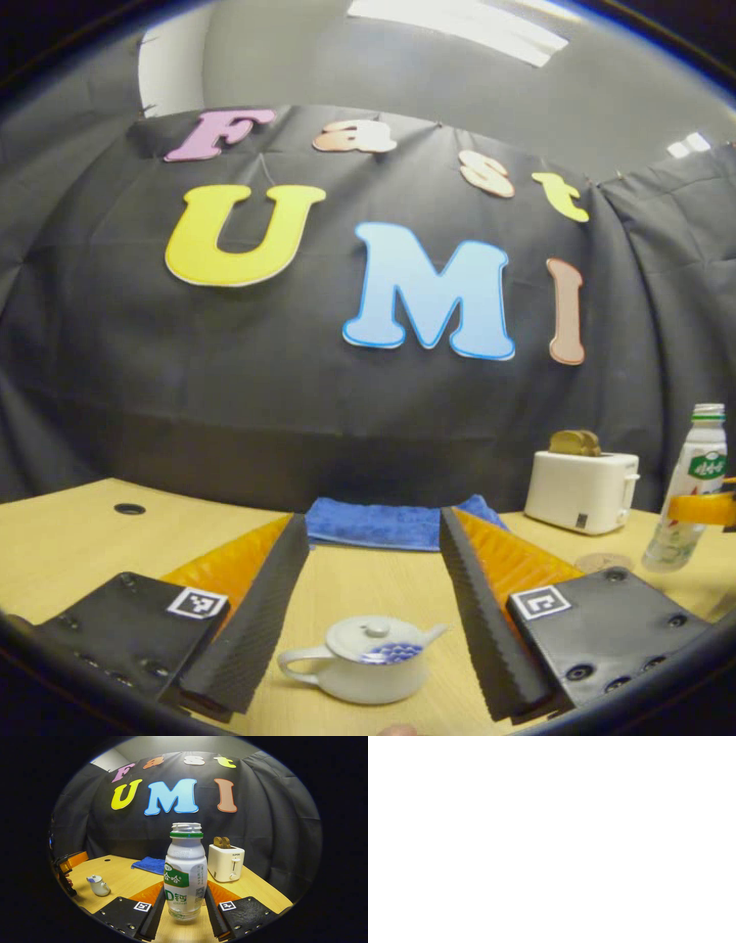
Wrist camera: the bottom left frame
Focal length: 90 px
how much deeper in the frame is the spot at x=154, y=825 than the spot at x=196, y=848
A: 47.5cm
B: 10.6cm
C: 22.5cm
A
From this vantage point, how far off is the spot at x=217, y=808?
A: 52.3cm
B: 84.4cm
A
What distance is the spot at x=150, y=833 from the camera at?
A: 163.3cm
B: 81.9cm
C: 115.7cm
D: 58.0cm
D
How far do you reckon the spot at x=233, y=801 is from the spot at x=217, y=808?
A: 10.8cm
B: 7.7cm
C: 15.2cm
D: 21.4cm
C
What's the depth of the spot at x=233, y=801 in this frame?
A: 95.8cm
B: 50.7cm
B
